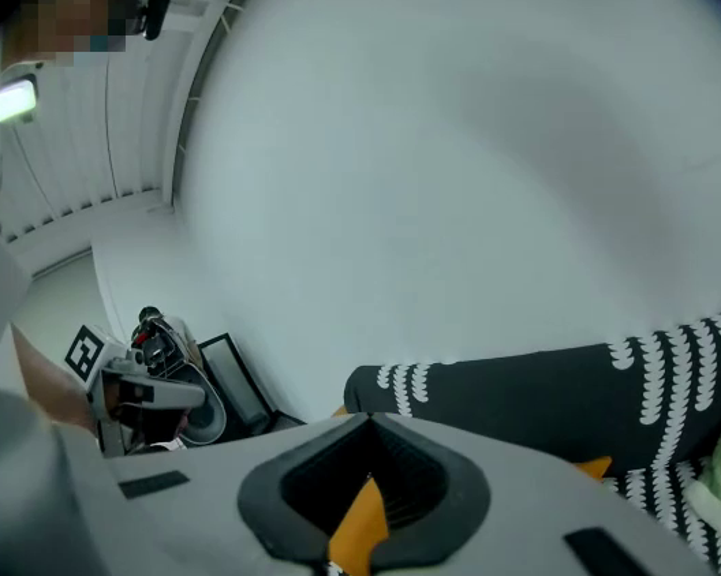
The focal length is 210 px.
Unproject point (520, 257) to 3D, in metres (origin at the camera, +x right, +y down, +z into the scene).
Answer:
(0.309, -0.066, 0.337)

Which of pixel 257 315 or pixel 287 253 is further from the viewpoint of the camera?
pixel 257 315

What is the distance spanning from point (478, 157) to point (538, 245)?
0.673 ft

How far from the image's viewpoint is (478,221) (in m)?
0.373

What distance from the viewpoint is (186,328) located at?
123.4 cm

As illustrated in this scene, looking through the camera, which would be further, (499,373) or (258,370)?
(258,370)

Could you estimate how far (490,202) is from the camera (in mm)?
349

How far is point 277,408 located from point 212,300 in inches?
47.96

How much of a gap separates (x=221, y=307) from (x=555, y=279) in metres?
2.110

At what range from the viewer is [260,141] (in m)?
0.767

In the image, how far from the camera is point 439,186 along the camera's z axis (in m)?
0.404

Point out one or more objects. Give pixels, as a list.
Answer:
- pillow [354,530]

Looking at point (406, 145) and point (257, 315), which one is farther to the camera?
point (257, 315)

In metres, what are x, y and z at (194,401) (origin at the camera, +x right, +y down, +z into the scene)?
(-0.205, 0.133, 0.195)

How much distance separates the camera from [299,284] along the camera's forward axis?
817 mm

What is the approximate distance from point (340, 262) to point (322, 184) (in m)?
0.247

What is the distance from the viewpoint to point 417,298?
50.8 cm

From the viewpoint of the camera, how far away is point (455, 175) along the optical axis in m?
0.377
